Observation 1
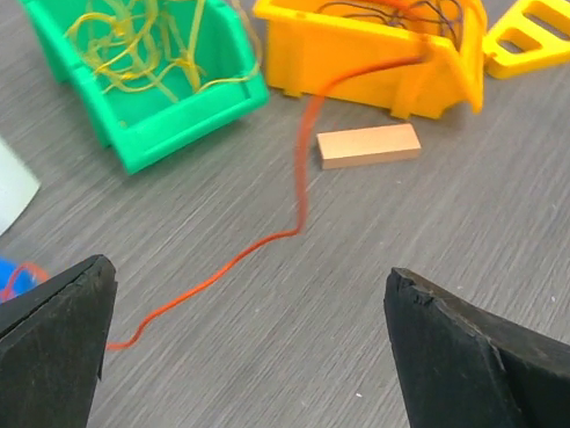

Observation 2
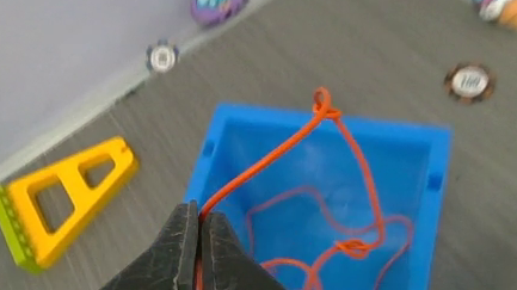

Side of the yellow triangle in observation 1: right.
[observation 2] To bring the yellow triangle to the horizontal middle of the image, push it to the right.
